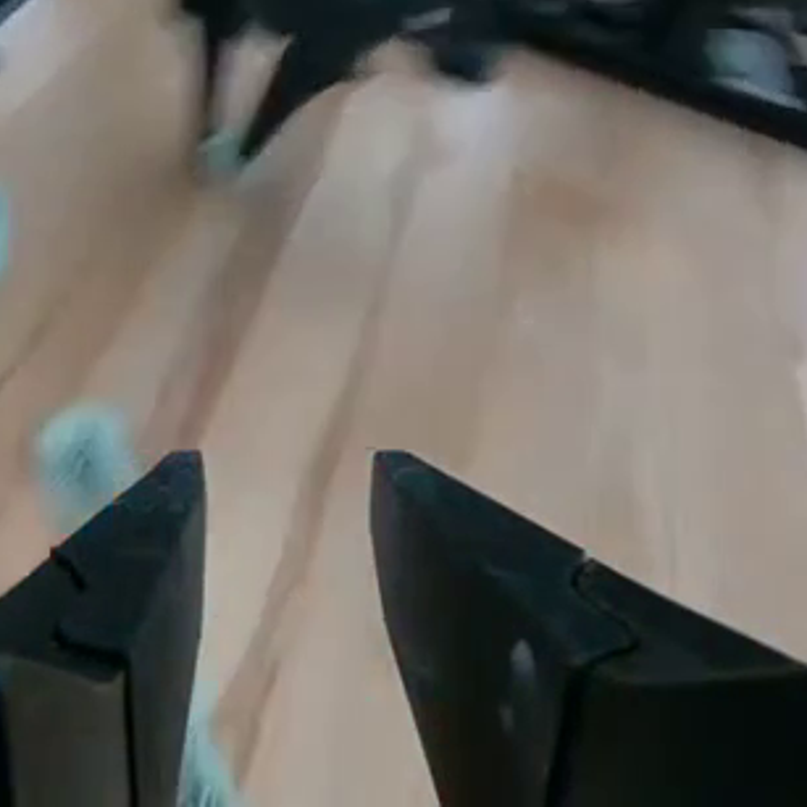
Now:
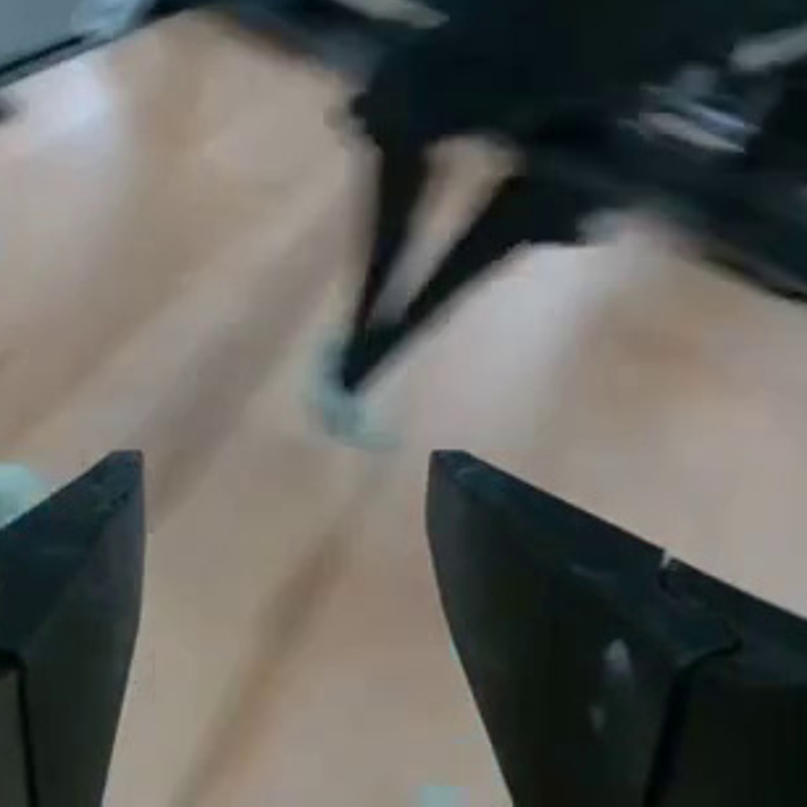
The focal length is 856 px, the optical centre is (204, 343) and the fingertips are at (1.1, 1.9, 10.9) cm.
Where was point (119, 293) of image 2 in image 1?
[130, 235]
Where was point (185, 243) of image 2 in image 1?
[173, 176]
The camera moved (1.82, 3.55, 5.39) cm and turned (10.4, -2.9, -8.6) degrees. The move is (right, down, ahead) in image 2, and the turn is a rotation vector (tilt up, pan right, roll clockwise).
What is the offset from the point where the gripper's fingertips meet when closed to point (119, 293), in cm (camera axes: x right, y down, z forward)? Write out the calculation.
Same point in image 1: (130, 235)
Lens distortion: small
Without the rotation = (130, 235) rotated by (-10.4, 2.9, 8.6) degrees = (179, 384)
Parallax in y = 384 - 293 = 91 px
Pixels from centre = 384 - 343 = 41 px
Depth = (focal length · move down - pixels from centre · move ahead) / parallax = (856 · 3.55 - 41 · 5.39) / 91 = (3038.8 - 220.99) / 91 = 2817.81 / 91 = 31.0 cm
Right of the camera = (x - centre x) · depth / focal length = (119 - 204) · 31.0 / 856 = -3.1 cm
Down from the camera = (y - centre y) · depth / focal length = (293 - 343) · 31.0 / 856 = -1.8 cm
From the fingertips = (right, down, depth) - fingertips = (-3.1, -1.8, 31.0) - (1.1, 1.9, 10.9) = (-4.2, -3.7, 20.1) cm
Would the fingertips close on that exact spot? no
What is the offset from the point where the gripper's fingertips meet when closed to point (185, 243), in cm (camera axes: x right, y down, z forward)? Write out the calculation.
Same point in image 1: (173, 176)
Lens distortion: small
Without the rotation = (173, 176) rotated by (-10.4, 2.9, 8.6) degrees = (230, 333)
Parallax in y = 333 - 243 = 90 px
Pixels from centre = 333 - 343 = -10 px
Depth = (focal length · move down - pixels from centre · move ahead) / parallax = (856 · 3.55 - (-10) · 5.39) / 90 = (3038.8 - (-53.9)) / 90 = 3092.7 / 90 = 34.4 cm
Right of the camera = (x - centre x) · depth / focal length = (185 - 204) · 34.4 / 856 = -0.8 cm
Down from the camera = (y - centre y) · depth / focal length = (243 - 343) · 34.4 / 856 = -4.0 cm
From the fingertips = (right, down, depth) - fingertips = (-0.8, -4.0, 34.4) - (1.1, 1.9, 10.9) = (-1.9, -5.9, 23.5) cm
Would the fingertips close on that exact spot? no
